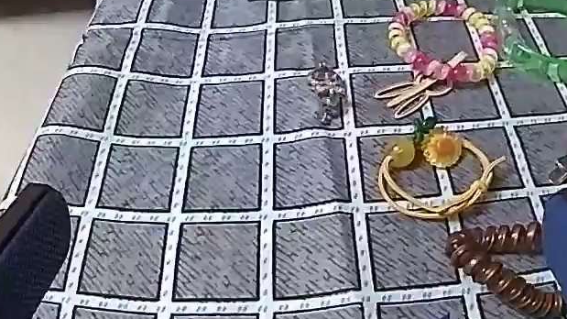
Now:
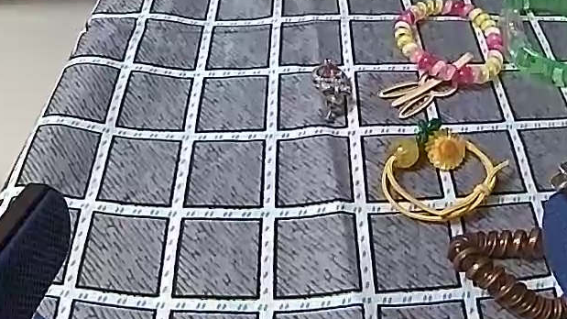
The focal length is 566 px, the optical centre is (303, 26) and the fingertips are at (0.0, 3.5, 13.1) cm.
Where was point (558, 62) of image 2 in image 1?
[553, 58]
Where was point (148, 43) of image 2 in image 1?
[145, 52]
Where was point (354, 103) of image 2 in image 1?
[349, 104]
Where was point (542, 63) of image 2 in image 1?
[537, 59]
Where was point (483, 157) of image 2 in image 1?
[479, 154]
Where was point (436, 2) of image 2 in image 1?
[429, 3]
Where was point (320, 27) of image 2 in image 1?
[314, 31]
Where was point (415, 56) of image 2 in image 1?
[409, 57]
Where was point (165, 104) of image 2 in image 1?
[162, 111]
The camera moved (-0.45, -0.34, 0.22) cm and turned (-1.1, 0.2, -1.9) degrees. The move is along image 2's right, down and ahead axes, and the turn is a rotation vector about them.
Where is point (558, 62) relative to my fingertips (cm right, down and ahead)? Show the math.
Same point in image 1: (553, 58)
Lens distortion: too large to triangulate
Depth ≈ 28.0 cm
Right of the camera ≈ 13.6 cm
Down from the camera ≈ 1.9 cm
From the fingertips = (right, down, depth) - fingertips = (13.6, 1.9, 28.0) - (0.0, 3.5, 13.1) = (13.6, -1.6, 14.9) cm
Would closing now pinch that exact spot? no
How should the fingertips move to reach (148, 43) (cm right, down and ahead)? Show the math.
Same point in image 1: (145, 52)
Lens distortion: small
With the camera's turn undone = (145, 52) rotated by (1.1, -0.2, 1.9) degrees = (142, 36)
Disparity in y = 36 - 43 = -7 px, too small to triangulate
Depth ≈ 30.4 cm
Right of the camera ≈ -8.5 cm
Down from the camera ≈ 0.9 cm
From the fingertips = (right, down, depth) - fingertips = (-8.5, 0.9, 30.4) - (0.0, 3.5, 13.1) = (-8.5, -2.6, 17.3) cm
Would closing now pinch that exact spot? no
